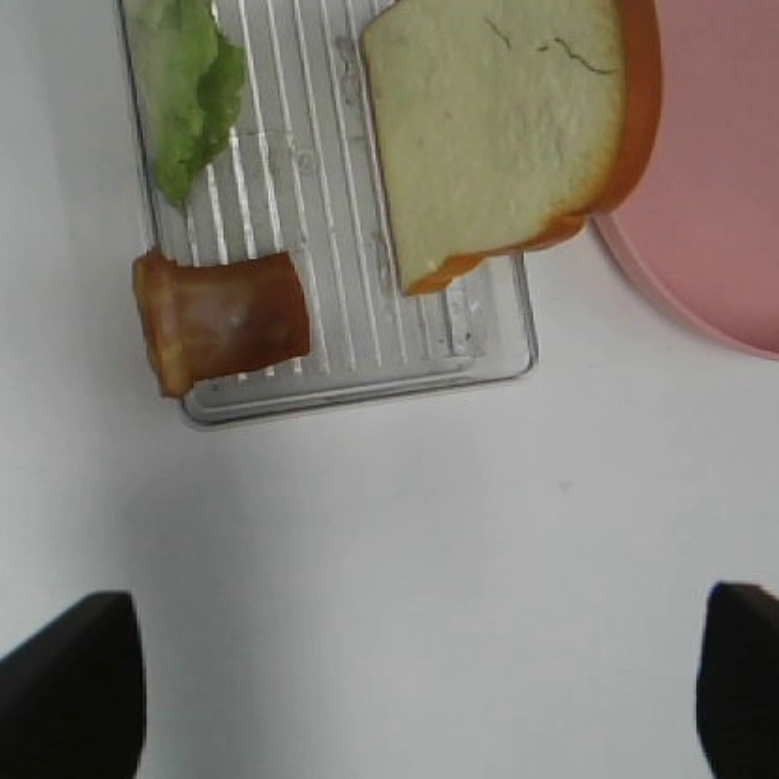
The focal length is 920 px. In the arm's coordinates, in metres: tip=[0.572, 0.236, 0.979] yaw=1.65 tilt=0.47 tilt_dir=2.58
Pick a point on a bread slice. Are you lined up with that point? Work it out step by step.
Bread slice: at (517, 107)
Going straight down, the gripper lands at: (221, 495)
Gap right in the picture ≈ 0.085 m
Gap up in the picture ≈ 0.133 m
Picture right, in the arm's axes = (cos(yaw), sin(yaw)) = (cos(1.65), sin(1.65)) = (-0.079, 0.997)
Picture up, in the arm's axes = (-sin(yaw), cos(yaw)) = (-0.997, -0.079)
Move = gap right · picture right + gap up · picture up = 0.085 · (-0.079, 0.997) + 0.133 · (-0.997, -0.079) = (-0.139, 0.074) m
Target = tip + move = (0.572, 0.236) + (-0.139, 0.074) = (0.433, 0.310) m
Length of the move = √((-0.139)² + 0.074²) = 0.157 m
Lined up (within 0.02 m)? 0.157 ≥ 0.02, so no
